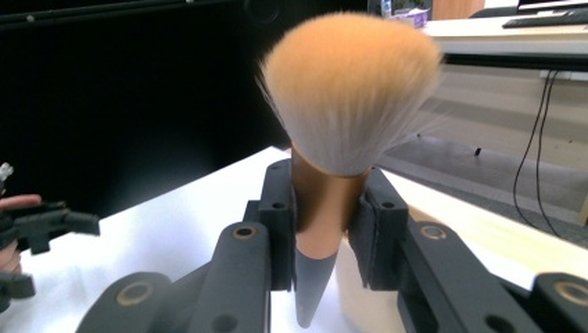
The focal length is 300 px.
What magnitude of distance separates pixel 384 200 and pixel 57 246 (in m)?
0.571

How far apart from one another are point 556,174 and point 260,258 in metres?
1.674

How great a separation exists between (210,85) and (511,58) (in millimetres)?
991

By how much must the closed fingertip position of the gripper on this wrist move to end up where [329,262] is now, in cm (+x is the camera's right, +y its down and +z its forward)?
(0.6, 3.3, 1.0)

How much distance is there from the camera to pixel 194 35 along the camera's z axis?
111.9cm

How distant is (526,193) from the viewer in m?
1.360

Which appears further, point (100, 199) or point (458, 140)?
point (458, 140)

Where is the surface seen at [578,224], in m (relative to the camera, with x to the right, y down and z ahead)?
(1.160, 0.236, 1.218)

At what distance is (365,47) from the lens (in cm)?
6.3

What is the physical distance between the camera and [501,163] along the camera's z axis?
5.234ft

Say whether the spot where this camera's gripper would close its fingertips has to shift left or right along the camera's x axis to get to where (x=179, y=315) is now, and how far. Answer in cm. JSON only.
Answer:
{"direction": "left", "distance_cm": 3.1}

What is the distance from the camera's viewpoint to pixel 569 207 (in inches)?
49.47

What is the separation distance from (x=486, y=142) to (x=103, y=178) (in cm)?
156.0

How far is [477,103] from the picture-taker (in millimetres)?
1282

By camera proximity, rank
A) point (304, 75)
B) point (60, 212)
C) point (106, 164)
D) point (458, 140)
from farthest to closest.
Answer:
point (458, 140)
point (106, 164)
point (60, 212)
point (304, 75)

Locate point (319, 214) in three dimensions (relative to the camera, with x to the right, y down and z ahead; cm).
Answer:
(0.8, 1.4, 9.0)

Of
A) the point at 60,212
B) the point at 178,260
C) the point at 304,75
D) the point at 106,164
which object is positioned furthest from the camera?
the point at 106,164

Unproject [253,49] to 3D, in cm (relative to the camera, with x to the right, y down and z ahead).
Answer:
(-16.5, -47.7, 122.9)

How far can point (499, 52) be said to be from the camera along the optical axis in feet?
2.811

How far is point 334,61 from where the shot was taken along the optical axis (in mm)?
64

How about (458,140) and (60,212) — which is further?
(458,140)

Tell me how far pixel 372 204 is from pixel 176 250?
40.7cm

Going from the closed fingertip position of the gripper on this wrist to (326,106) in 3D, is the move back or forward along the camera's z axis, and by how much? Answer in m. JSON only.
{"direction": "back", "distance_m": 0.047}

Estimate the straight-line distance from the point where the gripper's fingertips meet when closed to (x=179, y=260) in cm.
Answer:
35.9

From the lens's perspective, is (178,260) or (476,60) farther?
(476,60)

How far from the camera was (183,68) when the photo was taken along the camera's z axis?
111.6 centimetres

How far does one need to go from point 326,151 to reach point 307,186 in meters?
0.015
